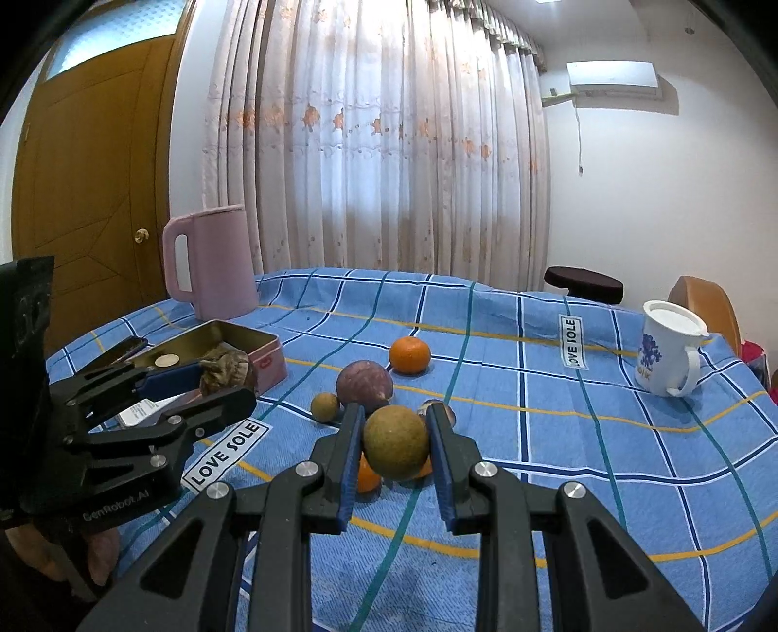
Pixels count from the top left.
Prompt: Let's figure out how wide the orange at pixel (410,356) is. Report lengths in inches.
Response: 1.9 in.

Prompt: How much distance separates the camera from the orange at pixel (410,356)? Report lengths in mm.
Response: 326 mm.

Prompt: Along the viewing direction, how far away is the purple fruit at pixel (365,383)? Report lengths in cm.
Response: 24.7 cm.

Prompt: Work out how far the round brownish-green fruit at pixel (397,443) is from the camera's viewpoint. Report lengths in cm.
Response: 9.9 cm.

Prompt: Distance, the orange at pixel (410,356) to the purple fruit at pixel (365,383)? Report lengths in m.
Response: 0.091 m.

